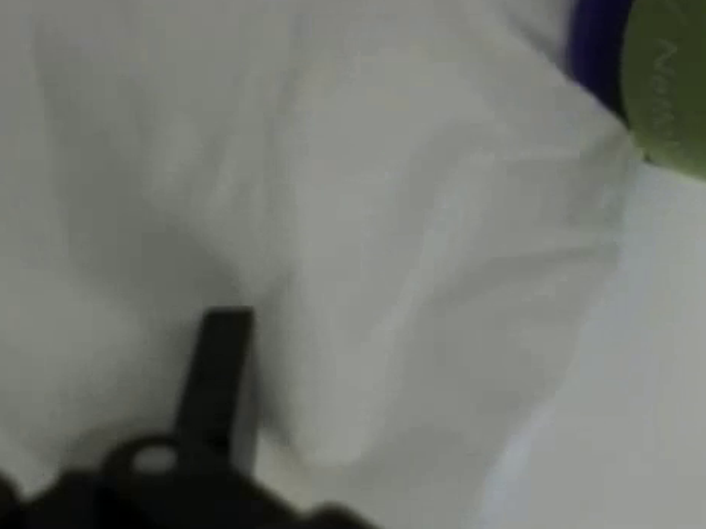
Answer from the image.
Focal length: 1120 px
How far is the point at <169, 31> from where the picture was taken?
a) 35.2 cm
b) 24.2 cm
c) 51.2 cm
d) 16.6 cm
d) 16.6 cm
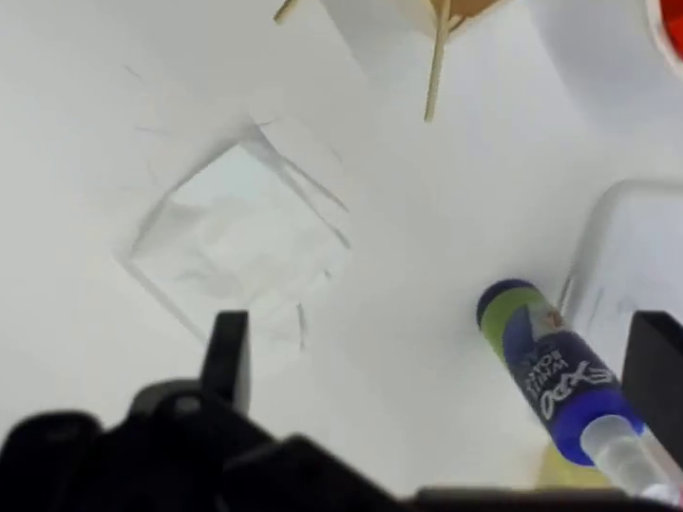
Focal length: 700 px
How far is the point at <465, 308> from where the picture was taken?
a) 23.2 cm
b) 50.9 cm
b) 50.9 cm
